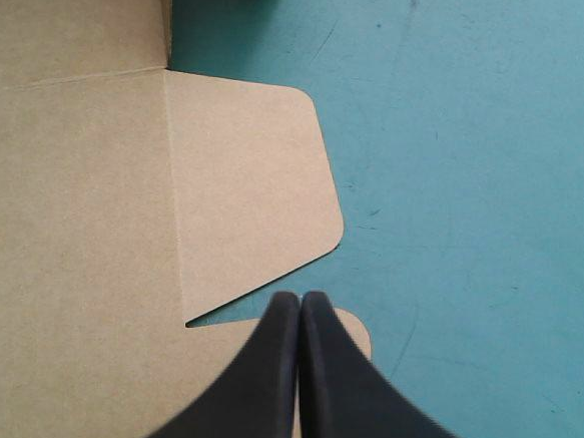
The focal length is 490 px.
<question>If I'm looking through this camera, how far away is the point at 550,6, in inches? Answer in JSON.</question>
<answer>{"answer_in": 15}</answer>
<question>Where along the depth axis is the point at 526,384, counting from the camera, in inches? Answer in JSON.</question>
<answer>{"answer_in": 10}</answer>
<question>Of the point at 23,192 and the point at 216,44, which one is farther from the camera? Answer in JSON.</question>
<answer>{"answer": "point at 216,44"}</answer>
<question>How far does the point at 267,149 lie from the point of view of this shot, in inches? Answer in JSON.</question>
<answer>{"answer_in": 12}</answer>
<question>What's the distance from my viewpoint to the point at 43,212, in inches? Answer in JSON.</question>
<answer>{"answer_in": 11}</answer>
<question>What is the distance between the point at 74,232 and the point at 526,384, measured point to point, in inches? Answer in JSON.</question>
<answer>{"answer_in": 10}</answer>
